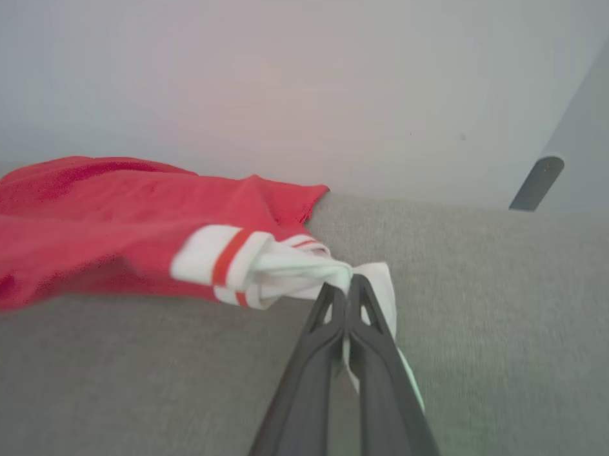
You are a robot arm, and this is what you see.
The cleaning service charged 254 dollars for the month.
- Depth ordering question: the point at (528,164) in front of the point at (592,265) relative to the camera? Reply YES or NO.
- NO
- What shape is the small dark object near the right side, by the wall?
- It is a narrow, elongated shape with a rounded upper end.
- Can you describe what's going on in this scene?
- A gripper with dark fingers is holding the white part of a red cloth garment, pulling it up from a plain grayish surface. A pale wall fills the background, and a small dark object sits off to the right.
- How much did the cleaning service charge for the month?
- The cleaning service charged 254 dollars for the month.
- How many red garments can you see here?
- Just one.
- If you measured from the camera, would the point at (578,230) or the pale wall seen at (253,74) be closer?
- the point at (578,230)
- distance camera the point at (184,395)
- 7.3 inches
